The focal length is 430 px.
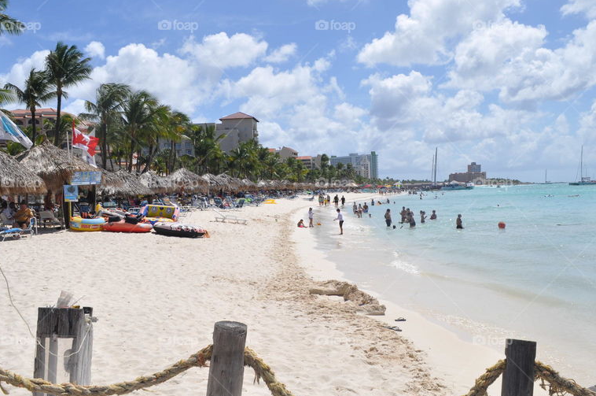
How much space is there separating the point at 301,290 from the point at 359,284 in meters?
2.36

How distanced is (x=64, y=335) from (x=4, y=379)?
1.14ft

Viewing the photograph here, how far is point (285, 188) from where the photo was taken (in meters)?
70.2

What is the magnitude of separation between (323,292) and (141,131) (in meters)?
27.3

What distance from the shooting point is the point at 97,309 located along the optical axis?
6.48 metres

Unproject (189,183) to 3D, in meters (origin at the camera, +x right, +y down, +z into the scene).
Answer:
(-7.57, -0.99, 30.92)

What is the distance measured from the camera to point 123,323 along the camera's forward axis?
5986 millimetres

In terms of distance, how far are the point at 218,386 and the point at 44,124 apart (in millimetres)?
50825

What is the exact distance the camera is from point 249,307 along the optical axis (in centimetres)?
738

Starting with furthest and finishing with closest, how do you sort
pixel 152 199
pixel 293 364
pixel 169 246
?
pixel 152 199 → pixel 169 246 → pixel 293 364

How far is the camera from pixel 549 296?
990cm

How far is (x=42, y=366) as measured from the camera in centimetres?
274

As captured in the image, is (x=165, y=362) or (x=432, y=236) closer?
(x=165, y=362)

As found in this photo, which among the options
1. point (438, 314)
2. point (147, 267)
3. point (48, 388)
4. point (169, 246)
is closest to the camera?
point (48, 388)

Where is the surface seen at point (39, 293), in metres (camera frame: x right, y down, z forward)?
(-4.13, 1.53, 7.17)

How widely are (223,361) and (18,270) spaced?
8.13 metres

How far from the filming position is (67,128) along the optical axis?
32.7 m

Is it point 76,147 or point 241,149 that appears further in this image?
point 241,149

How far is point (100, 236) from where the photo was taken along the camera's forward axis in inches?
559

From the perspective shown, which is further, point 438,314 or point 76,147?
point 76,147

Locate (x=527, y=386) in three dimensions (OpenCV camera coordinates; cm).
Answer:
(121, 100, 222)

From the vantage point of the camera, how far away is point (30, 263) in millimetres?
9524

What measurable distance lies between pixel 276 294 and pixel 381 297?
2.42 meters
